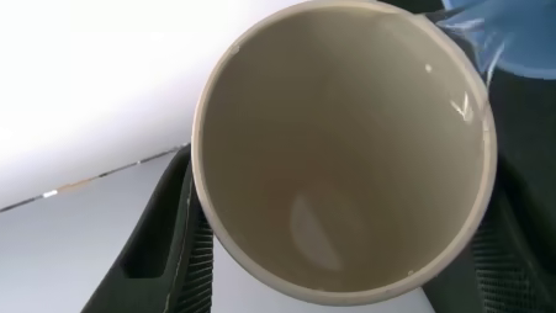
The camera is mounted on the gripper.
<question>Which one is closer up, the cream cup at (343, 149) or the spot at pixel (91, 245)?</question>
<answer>The cream cup at (343, 149)</answer>
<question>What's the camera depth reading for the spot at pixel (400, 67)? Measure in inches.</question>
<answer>Approximately 4 inches</answer>
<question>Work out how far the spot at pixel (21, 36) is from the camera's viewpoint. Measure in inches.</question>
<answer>Approximately 10 inches</answer>
